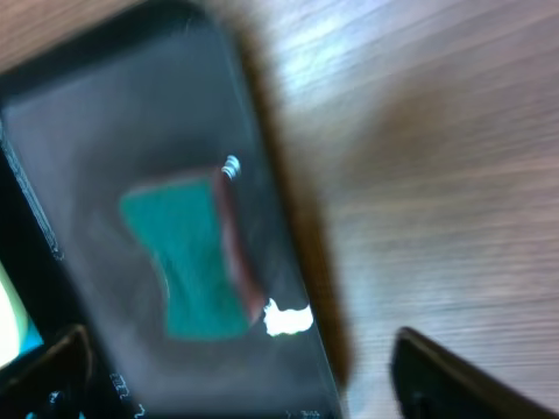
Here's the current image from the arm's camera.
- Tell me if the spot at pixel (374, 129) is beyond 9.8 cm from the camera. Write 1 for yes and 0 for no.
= 1
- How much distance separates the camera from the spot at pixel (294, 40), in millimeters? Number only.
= 180
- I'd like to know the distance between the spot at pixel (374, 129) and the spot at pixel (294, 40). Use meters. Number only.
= 0.058
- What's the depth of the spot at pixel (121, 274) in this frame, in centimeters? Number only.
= 25.0
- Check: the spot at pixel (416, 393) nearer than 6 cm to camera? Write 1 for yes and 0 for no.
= 0
